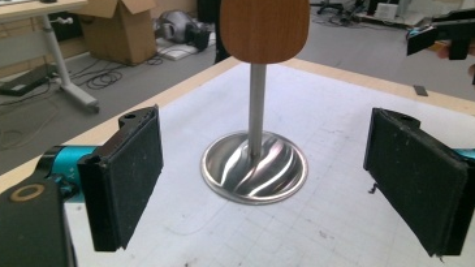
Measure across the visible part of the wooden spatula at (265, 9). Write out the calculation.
Real size: about 7.1 cm
Edges: (221, 9), (307, 9)
Size in the image = 307 - 221 = 86 px
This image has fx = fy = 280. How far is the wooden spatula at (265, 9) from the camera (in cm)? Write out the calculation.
Depth = focal length * real size / size in the image = 280 * 7.1 / 86 = 23.1 cm
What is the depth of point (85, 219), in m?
0.324
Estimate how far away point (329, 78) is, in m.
0.635
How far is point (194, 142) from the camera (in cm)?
44.2
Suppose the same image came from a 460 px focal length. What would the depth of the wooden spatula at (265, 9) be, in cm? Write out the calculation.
Depth = focal length * real size / size in the image = 460 * 7.1 / 86 = 38.0 cm
